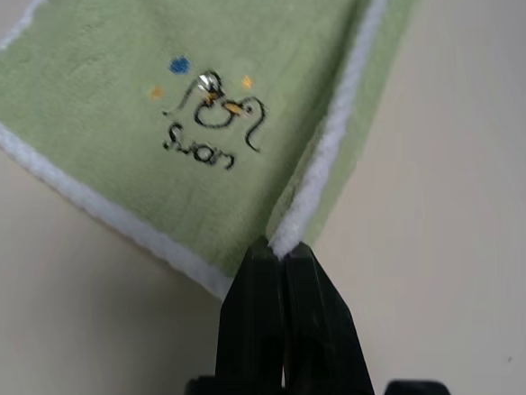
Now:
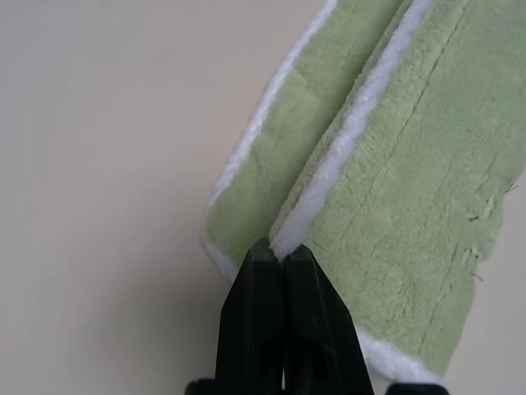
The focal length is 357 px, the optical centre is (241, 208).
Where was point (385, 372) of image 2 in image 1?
hidden
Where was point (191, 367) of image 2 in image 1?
[62, 283]
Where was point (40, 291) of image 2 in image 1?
out of view
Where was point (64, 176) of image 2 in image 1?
out of view
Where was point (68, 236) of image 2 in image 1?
out of view
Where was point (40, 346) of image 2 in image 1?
out of view
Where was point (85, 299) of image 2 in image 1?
out of view
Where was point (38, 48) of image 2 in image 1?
out of view
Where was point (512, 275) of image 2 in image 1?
[372, 201]
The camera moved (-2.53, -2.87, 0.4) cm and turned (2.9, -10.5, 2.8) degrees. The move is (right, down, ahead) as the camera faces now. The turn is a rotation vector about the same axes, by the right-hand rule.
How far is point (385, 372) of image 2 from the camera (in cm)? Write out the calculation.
Match in image 1: hidden, so can't triangulate
Estimated depth ≈ 13.7 cm
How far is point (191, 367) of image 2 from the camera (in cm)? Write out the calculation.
Match in image 1: (62, 283)
Lens distortion: small
Without the rotation = (62, 283) rotated by (-2.9, 10.5, -2.8) degrees = (140, 303)
Parallax in y = 303 - 367 = -64 px
Pixels from centre = 303 - 208 = 95 px
Depth = (focal length · move down - pixels from centre · move ahead) / parallax = (357 · (-2.87) - 95 · 0.4) / (-64) = (-1024.59 - 38) / (-64) = -1062.59 / (-64) = 16.6 cm
